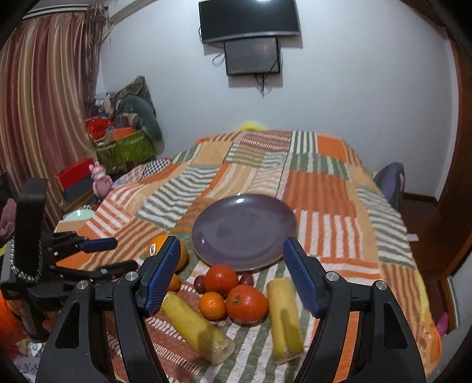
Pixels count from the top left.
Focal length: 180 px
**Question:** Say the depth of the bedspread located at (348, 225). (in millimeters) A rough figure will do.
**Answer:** 300 millimeters

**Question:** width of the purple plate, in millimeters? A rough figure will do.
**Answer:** 190 millimeters

